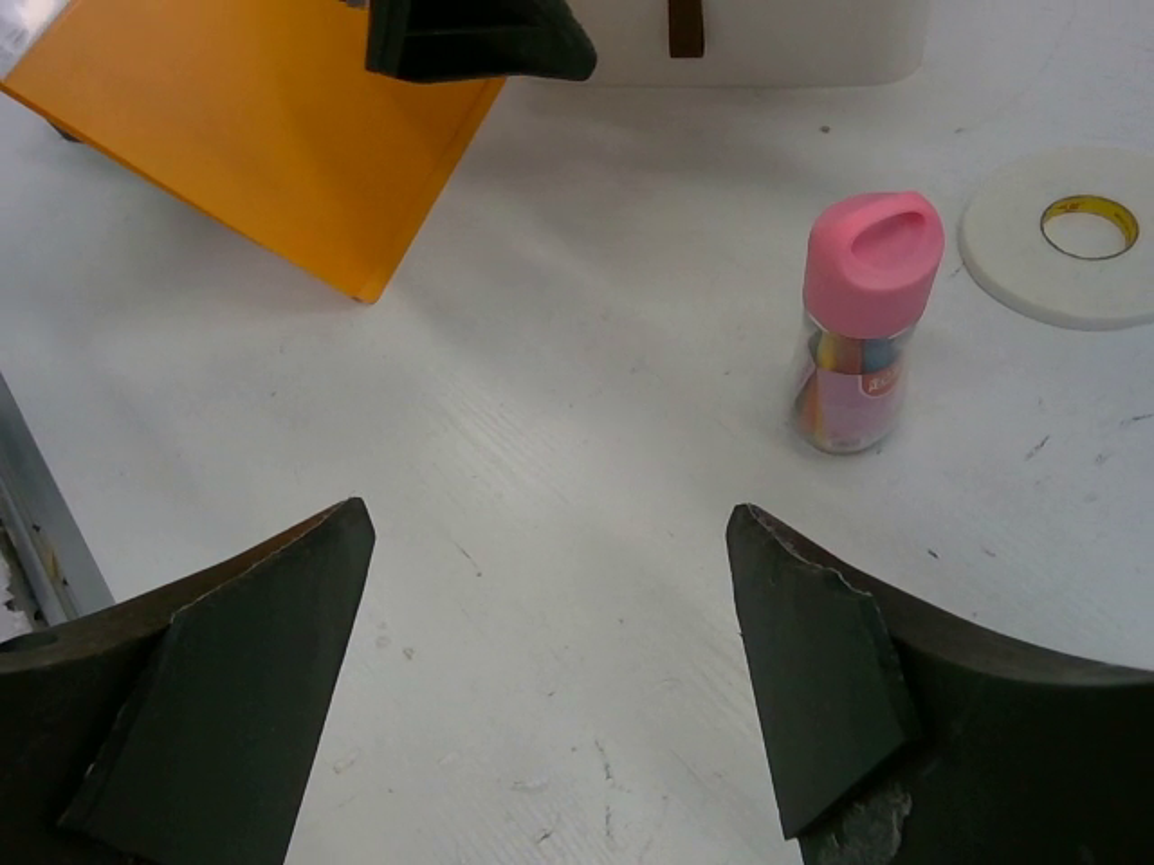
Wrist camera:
Across, is the pink-capped bottle bigger than 8 cm?
No
How far into the scene is the pink-capped bottle, counting from the camera?
22.1 cm
Looking at this photo, what's the depth of the white tape roll seen at column 1039, row 280?
33.4 cm
